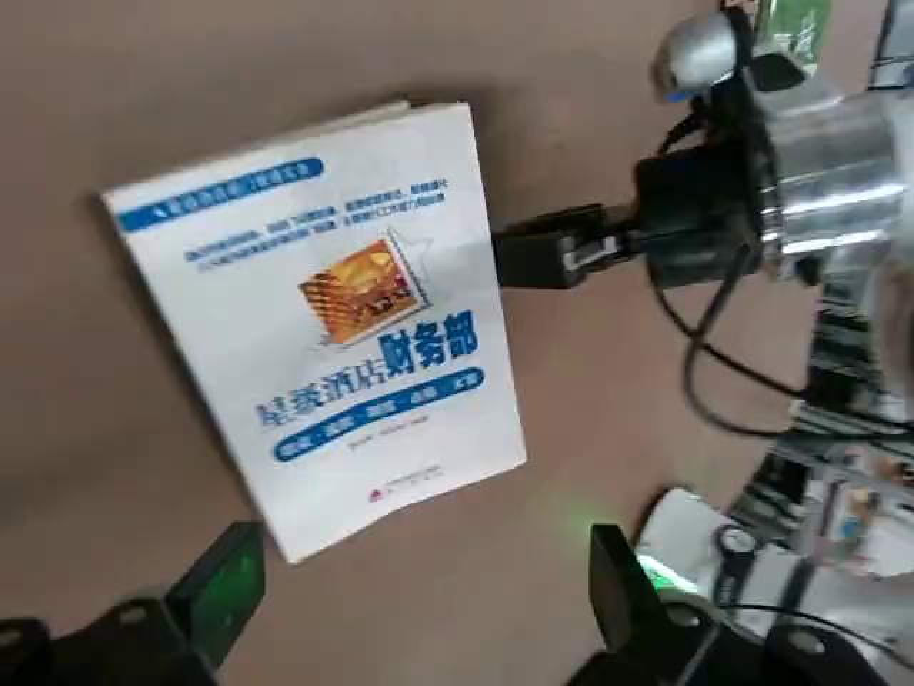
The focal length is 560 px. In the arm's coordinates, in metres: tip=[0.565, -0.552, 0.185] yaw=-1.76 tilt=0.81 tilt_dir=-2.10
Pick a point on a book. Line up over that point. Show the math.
Book: pixel (316, 263)
Where the gripper would land: (206, 368)
Gap right in the picture: about 0.056 m
Gap up in the picture: about 0.045 m
Picture right, in the arm's axes = (cos(yaw), sin(yaw)) = (cos(-1.76), sin(-1.76)) = (-0.188, -0.982)
Picture up, in the arm's axes = (-sin(yaw), cos(yaw)) = (0.982, -0.188)
Move = gap right * picture right + gap up * picture up = 0.056 * (-0.188, -0.982) + 0.045 * (0.982, -0.188) = (0.034, -0.063) m
Goal = tip + move = (0.565, -0.552) + (0.034, -0.063) = (0.599, -0.615) m
Distance to move = sqrt(0.034^2 + (-0.063)^2) = 0.072 m
Lined up already (within 0.02 m)? 0.072 >= 0.02, so no
